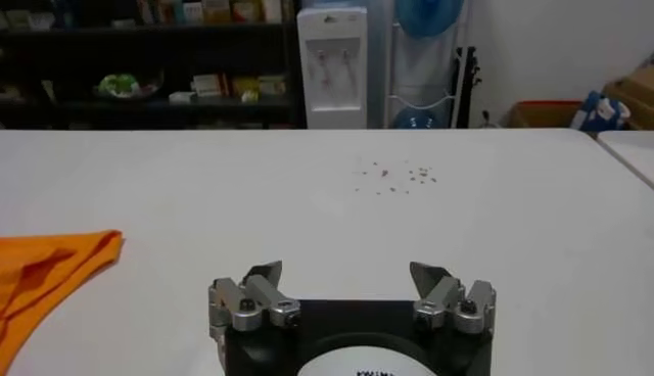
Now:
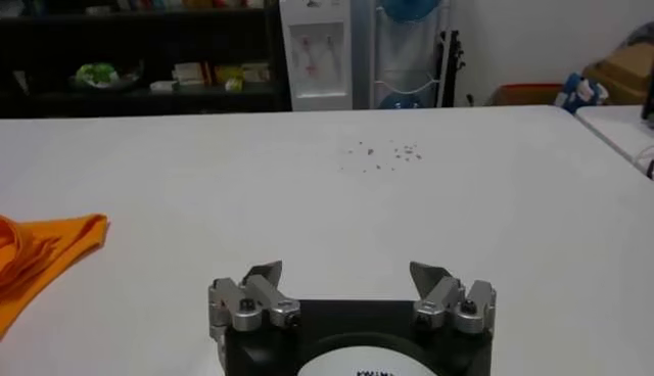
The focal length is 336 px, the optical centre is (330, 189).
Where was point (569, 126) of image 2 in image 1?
[587, 150]
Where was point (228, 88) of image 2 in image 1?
[244, 100]
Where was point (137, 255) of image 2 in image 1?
[149, 273]
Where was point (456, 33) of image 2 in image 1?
[472, 49]
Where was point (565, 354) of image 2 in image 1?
out of view
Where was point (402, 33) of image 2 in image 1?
[417, 48]
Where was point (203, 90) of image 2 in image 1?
[220, 101]
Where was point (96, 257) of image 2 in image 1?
[111, 273]
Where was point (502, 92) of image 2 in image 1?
[518, 109]
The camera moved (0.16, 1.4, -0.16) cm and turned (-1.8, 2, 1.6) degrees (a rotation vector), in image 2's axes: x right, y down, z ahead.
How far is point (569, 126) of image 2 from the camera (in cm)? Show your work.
Same point in image 1: (587, 150)
Lens distortion: small
Corrected for the turn = (587, 150) rotated by (1.8, -2, -1.6) degrees = (569, 134)
Shift in y = 134 - 126 = 8 px, too small to triangulate
Estimated depth ≈ 52.1 cm
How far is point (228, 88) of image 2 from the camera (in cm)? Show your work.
Same point in image 1: (244, 100)
Lens distortion: small
Corrected for the turn = (244, 100) rotated by (1.8, -2, -1.6) degrees = (228, 90)
Shift in y = 90 - 88 = 2 px, too small to triangulate
Estimated depth ≈ 173.2 cm
